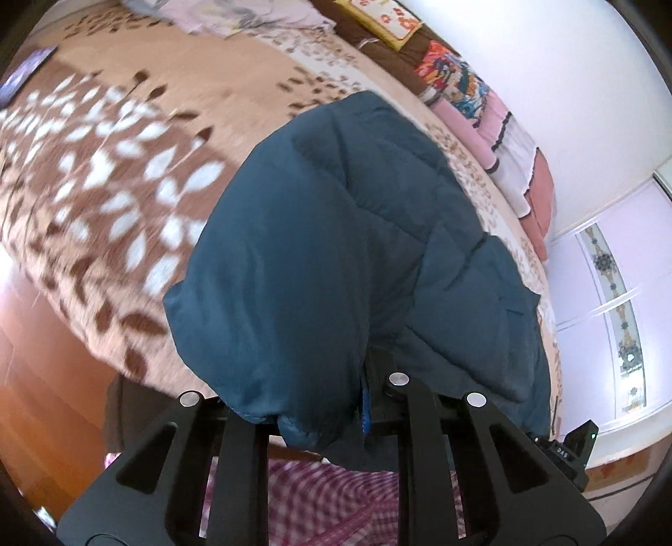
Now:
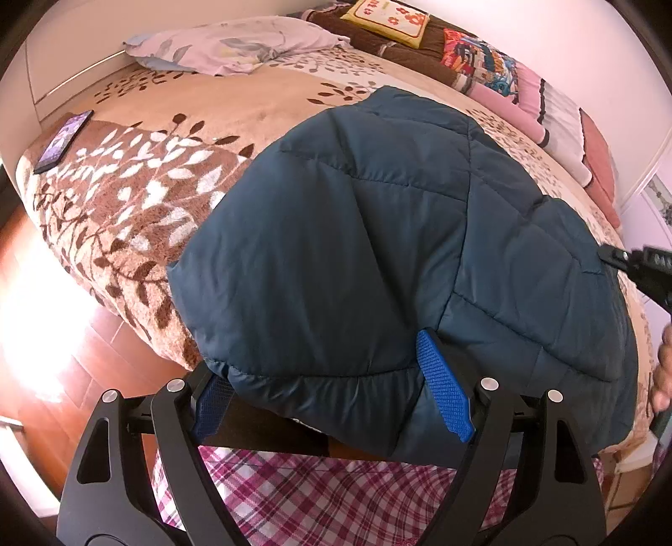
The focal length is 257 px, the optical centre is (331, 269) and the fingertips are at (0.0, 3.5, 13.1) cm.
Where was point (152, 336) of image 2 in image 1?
[89, 336]
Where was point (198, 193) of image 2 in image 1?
[146, 178]
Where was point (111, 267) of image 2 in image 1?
[47, 255]
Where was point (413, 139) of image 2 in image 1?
[395, 166]
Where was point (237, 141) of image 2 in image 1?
[196, 120]
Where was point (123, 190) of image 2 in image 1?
[66, 156]
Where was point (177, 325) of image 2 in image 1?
[118, 334]
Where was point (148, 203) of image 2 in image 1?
[91, 181]
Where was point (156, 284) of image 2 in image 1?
[96, 284]
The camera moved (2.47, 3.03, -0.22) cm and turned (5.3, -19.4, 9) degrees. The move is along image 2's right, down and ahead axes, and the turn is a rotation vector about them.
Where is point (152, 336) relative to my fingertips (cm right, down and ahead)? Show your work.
Match in image 1: (89, 336)
Lens distortion: too large to triangulate
Depth by eye ≈ 15.2 cm
Right of the camera ≈ -13.3 cm
Down from the camera ≈ 5.0 cm
From the fingertips = (right, down, depth) - fingertips = (-13.3, 5.0, 15.2) - (0.0, 3.5, 13.1) = (-13.3, 1.5, 2.1) cm
Between the fingers? no
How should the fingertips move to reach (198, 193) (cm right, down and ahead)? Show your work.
Match in image 1: (146, 178)
Lens distortion: too large to triangulate
Depth by eye ≈ 19.4 cm
Right of the camera ≈ -11.5 cm
Down from the camera ≈ -6.5 cm
From the fingertips = (right, down, depth) - fingertips = (-11.5, -6.5, 19.4) - (0.0, 3.5, 13.1) = (-11.5, -10.0, 6.3) cm
Between the fingers? no
